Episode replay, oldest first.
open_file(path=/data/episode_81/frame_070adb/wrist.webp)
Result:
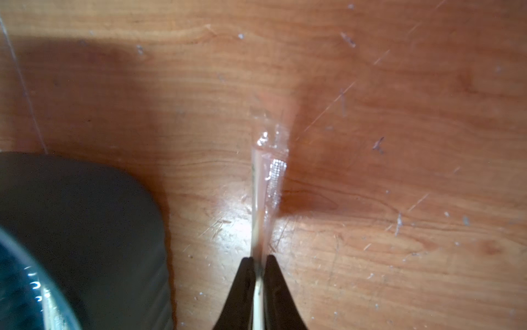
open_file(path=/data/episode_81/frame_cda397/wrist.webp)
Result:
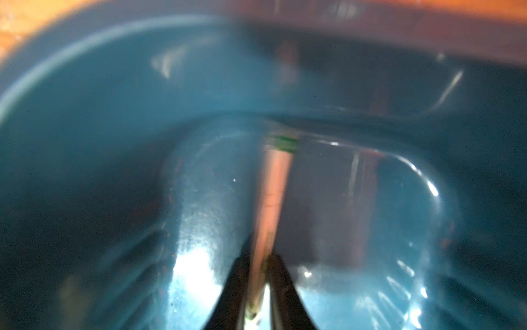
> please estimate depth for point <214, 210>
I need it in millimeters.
about 94 mm
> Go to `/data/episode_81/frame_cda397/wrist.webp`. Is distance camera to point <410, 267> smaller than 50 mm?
no
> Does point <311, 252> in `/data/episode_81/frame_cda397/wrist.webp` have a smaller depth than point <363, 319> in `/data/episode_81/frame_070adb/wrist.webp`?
yes
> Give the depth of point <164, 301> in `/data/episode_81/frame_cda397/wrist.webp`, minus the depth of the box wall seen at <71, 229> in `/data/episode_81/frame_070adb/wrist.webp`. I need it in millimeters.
25 mm
